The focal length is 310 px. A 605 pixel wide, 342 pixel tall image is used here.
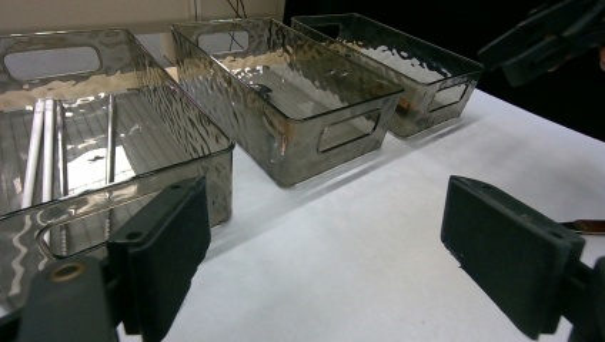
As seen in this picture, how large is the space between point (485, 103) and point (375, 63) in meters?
0.26

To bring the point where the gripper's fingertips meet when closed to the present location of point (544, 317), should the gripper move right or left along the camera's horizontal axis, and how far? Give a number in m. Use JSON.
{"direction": "right", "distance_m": 0.041}

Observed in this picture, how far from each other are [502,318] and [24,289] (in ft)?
1.01

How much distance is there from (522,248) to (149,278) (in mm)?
81

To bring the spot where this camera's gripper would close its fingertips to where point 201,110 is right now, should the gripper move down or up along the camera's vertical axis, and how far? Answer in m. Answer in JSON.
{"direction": "up", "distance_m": 0.054}

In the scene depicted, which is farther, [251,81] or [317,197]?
[251,81]

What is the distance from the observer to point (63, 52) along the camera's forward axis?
0.37m

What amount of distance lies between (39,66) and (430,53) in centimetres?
52.5

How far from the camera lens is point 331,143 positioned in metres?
0.36

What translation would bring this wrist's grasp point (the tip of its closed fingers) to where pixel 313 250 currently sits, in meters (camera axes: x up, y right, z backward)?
(-0.057, -0.001, -0.133)

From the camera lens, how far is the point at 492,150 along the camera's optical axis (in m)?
0.40

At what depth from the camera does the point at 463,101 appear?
1.442ft

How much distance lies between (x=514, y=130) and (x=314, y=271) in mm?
405

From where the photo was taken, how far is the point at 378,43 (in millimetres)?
548

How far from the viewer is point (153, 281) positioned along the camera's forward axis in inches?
2.51

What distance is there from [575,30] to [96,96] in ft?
1.59

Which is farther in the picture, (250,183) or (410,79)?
(410,79)

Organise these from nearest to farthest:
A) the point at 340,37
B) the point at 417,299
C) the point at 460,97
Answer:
the point at 417,299, the point at 460,97, the point at 340,37

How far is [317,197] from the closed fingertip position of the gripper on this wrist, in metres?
0.18

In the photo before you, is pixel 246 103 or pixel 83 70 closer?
pixel 246 103

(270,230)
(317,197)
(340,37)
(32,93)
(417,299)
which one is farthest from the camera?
(340,37)

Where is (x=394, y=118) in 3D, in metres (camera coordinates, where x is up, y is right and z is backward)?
(0.066, 0.118, -0.391)

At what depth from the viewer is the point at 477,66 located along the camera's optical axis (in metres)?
0.43

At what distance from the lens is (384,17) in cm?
84.5

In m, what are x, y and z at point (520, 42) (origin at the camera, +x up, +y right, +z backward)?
(0.129, 0.220, -0.307)

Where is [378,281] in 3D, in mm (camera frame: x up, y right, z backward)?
(-83, 58, -231)

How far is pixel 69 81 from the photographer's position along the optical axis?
1.158 ft
